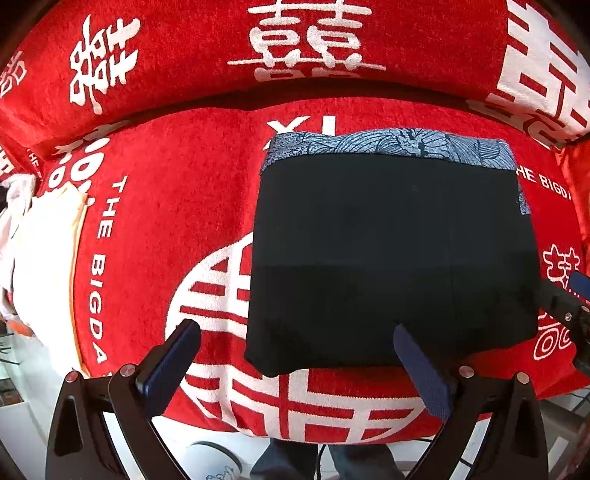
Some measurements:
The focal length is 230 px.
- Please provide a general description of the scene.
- A dark piece of cloth with a patterned blue-grey edge lies on a red surface decorated with white characters and lettering. Two dark gripper arms extend into the view from the bottom and the right. A pale cloth rests at the left, and a person's trouser legs are partly visible at the bottom.
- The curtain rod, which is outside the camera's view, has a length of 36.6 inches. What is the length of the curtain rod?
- The curtain rod is 36.6 inches long.
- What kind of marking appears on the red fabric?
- White characters and lettering
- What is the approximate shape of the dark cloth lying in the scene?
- The dark cloth is roughly rectangular.
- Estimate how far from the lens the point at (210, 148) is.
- 291 millimetres
